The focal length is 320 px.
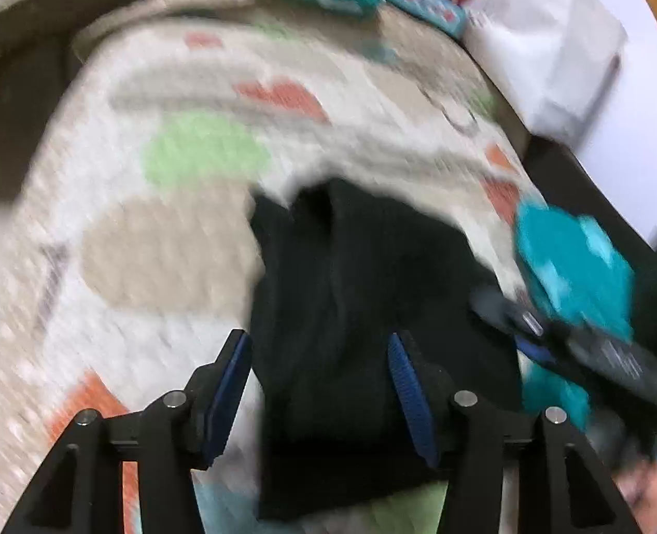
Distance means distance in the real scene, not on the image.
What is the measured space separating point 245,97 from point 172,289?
190 millimetres

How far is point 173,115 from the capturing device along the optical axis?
8.53 inches

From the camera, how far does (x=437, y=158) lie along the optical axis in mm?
337

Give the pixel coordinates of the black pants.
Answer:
[363, 267]

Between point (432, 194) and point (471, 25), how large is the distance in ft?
1.428

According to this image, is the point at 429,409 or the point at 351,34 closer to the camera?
the point at 429,409

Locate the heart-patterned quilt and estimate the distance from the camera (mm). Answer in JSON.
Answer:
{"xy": [166, 241], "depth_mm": 177}

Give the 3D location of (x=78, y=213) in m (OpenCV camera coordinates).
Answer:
(-0.162, -0.033, 0.159)

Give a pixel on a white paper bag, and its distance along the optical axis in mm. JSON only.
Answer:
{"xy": [544, 33], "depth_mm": 350}

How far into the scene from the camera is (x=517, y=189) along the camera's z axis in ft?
1.362

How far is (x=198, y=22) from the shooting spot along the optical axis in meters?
0.292

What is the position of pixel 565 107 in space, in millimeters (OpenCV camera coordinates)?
(452, -292, 421)

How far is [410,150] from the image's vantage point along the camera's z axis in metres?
0.318

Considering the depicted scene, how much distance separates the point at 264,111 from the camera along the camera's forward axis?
25.9 cm

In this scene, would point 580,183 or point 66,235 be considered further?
point 580,183

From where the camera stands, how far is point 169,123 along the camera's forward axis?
21.2cm

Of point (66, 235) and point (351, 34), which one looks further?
point (351, 34)

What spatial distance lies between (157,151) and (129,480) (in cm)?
21.4

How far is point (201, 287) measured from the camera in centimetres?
17.6

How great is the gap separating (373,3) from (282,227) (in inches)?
15.68
